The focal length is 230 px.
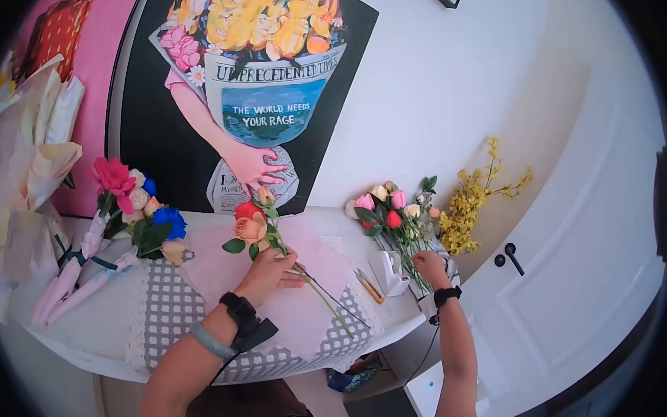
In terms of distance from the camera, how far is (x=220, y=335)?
0.782 feet

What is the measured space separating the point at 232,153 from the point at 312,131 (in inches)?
6.94

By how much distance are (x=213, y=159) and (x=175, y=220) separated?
0.529ft

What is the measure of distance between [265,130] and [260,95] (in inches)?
2.89

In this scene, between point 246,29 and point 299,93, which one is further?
point 299,93

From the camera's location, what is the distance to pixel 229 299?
0.273m

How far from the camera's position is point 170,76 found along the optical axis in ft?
0.904

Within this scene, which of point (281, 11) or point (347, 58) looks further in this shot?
point (347, 58)

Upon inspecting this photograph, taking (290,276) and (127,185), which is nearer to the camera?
(127,185)

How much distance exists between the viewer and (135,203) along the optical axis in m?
0.258

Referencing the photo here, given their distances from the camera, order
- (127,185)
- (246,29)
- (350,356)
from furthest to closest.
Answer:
(350,356), (246,29), (127,185)

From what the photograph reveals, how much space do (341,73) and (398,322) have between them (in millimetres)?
556

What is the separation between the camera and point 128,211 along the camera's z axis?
0.805ft

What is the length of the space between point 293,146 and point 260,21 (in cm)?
27.7

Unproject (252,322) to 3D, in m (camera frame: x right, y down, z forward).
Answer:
(-0.112, 0.161, 0.278)

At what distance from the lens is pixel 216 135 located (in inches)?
15.13

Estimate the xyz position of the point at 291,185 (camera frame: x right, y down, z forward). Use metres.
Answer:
(-0.098, -0.054, 0.527)

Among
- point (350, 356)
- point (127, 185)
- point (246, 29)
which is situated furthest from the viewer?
point (350, 356)

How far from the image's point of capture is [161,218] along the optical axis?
28.7 centimetres

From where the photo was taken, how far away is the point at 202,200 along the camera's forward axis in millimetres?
449

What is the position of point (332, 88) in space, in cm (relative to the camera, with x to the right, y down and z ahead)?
(0.0, -24.8, 42.8)

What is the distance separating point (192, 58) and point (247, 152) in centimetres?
22.6

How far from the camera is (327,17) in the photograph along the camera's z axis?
1.075 ft
